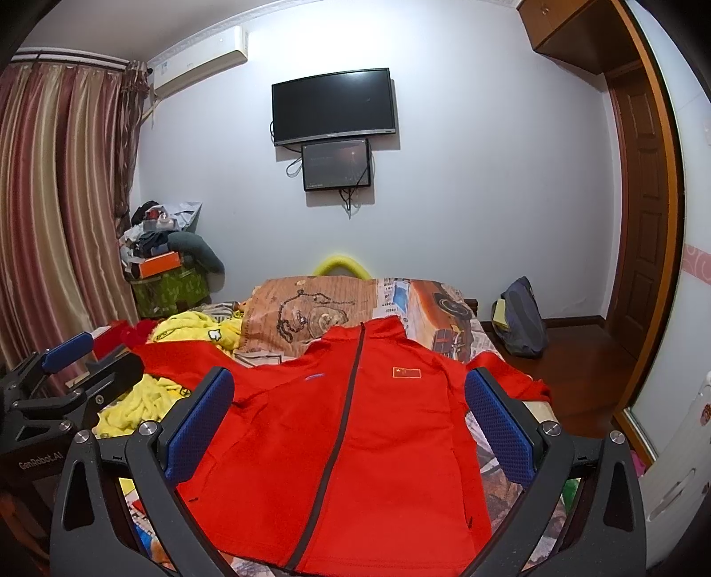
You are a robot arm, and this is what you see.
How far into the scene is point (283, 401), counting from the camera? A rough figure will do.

51 cm.

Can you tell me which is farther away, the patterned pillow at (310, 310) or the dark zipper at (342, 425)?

The patterned pillow.

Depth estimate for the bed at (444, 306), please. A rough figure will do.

87 cm.

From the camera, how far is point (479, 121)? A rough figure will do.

126 cm.

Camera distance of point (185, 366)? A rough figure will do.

59 cm.

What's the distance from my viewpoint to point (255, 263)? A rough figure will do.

179 cm.

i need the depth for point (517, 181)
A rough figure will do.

134 cm.

